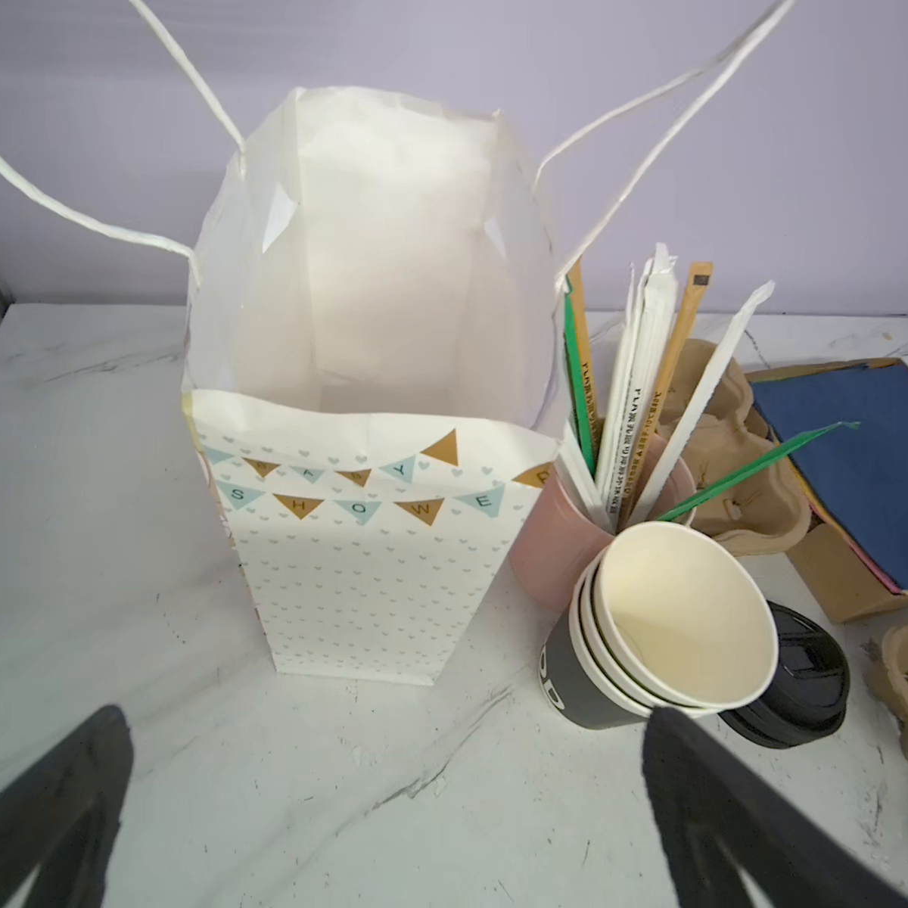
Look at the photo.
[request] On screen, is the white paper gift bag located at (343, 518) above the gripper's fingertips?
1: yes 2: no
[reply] 1
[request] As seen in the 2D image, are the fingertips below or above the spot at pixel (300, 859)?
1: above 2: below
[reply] 1
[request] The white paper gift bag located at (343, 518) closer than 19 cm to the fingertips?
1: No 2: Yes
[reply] 2
